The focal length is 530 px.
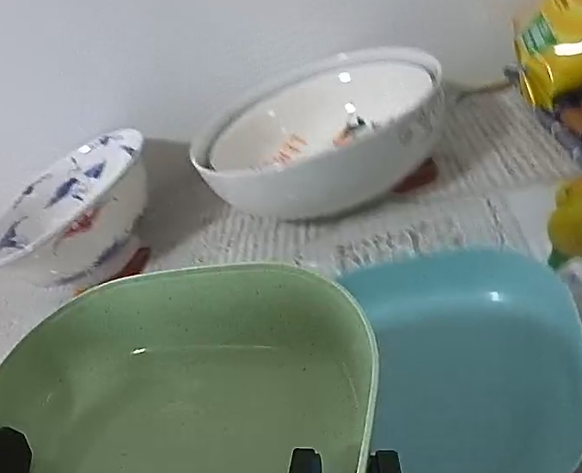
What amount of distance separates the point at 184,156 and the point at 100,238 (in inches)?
6.20

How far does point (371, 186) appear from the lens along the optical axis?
33.5cm

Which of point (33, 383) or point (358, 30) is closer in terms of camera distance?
point (33, 383)

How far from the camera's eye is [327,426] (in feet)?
0.441

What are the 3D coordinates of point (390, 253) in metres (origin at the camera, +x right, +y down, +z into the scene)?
(0.059, 0.009, 0.310)

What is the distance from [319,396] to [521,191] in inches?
9.06

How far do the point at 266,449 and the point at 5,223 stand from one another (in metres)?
0.433

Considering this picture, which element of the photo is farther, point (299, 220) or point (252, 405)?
point (299, 220)

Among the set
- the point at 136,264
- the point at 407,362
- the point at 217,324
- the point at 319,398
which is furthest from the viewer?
the point at 136,264

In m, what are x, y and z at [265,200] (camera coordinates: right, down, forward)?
(-0.017, -0.023, 0.342)

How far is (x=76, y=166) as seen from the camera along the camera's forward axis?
19.97 inches

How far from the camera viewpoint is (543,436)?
184 mm

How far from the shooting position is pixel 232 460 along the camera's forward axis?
141mm

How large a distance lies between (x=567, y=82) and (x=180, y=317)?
0.329 m

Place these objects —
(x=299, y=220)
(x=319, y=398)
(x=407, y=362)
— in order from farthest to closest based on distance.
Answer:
(x=299, y=220)
(x=407, y=362)
(x=319, y=398)

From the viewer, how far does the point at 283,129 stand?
0.457 meters

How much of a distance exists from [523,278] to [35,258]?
13.26 inches

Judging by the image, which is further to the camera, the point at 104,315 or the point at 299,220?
the point at 299,220

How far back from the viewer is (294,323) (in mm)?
156

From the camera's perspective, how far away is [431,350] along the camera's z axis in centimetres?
24.3

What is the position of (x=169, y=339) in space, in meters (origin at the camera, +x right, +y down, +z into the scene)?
(-0.043, 0.035, 0.181)

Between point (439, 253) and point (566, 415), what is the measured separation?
0.344 feet

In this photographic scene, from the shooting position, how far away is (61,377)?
0.603ft
